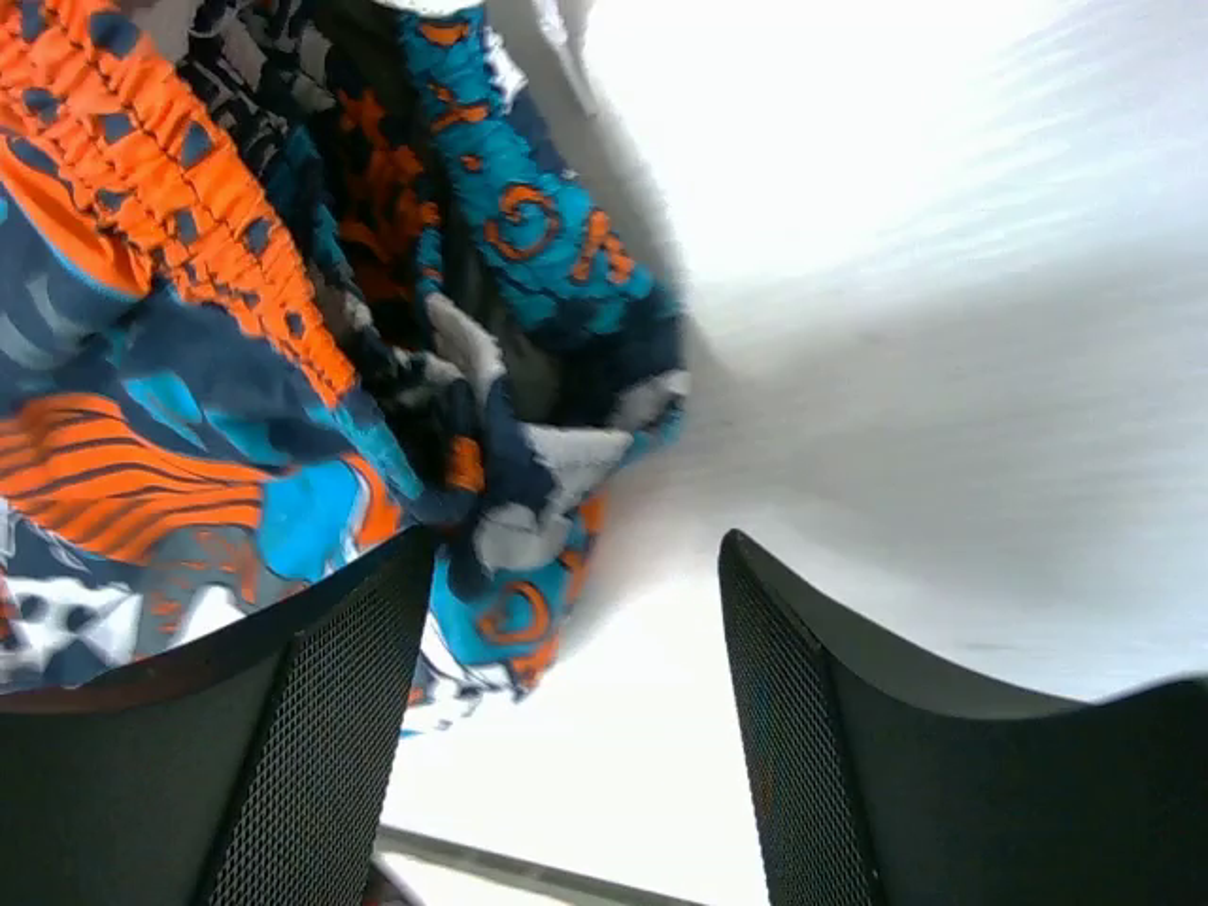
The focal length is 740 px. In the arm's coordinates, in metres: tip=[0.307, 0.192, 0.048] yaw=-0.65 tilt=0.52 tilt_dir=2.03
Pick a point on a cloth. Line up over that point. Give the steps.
Cloth: at (316, 316)
Spot straight below the gripper: (574, 547)
Gap right in the picture ≈ -0.034 m
Gap up in the picture ≈ 0.052 m
Picture right, in the arm's axes = (cos(yaw), sin(yaw)) = (cos(-0.65), sin(-0.65)) = (0.796, -0.605)
Picture up, in the arm's axes = (-sin(yaw), cos(yaw)) = (0.605, 0.796)
Move = gap right · picture right + gap up · picture up = -0.034 · (0.796, -0.605) + 0.052 · (0.605, 0.796) = (0.004, 0.062) m
Goal = tip + move = (0.307, 0.192) + (0.004, 0.062) = (0.311, 0.254) m
Length of the move = √(0.004² + 0.062²) = 0.062 m
Lined up before moving (within 0.02 m)? 0.062 ≥ 0.02, so no
